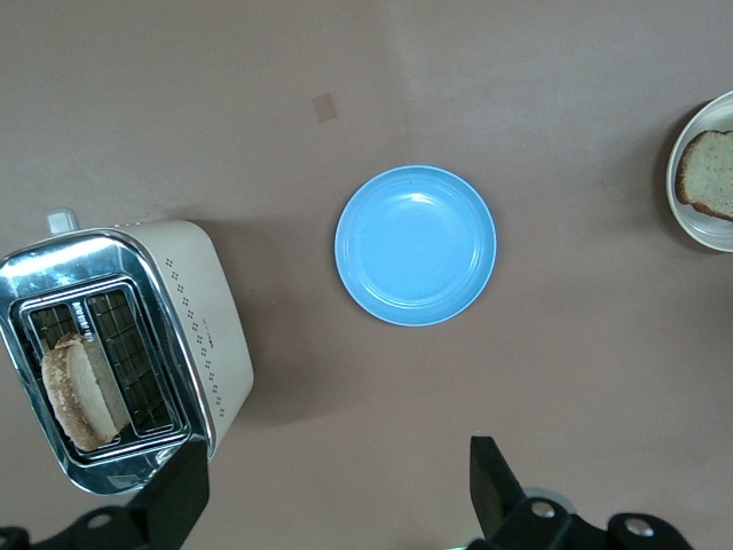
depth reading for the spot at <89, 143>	539 millimeters.
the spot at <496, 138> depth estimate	548 millimeters.
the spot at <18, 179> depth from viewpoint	544 millimeters.
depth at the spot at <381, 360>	597 millimeters.
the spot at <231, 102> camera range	534 millimeters.
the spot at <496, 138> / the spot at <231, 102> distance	326 millimeters.
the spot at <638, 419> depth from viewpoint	621 millimeters.
